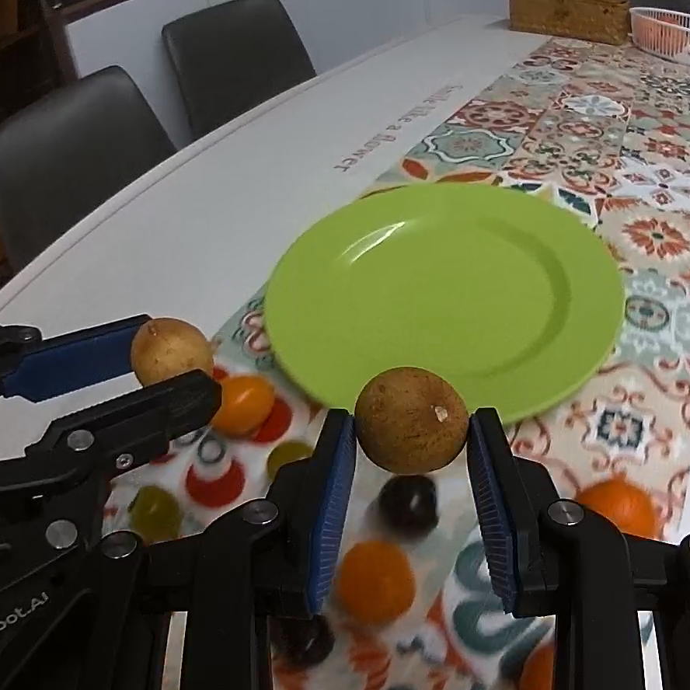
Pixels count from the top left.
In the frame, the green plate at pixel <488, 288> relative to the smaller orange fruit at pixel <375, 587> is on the right.
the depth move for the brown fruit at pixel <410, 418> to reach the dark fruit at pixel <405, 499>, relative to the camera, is farther
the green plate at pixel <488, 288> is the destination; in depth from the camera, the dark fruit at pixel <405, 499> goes farther
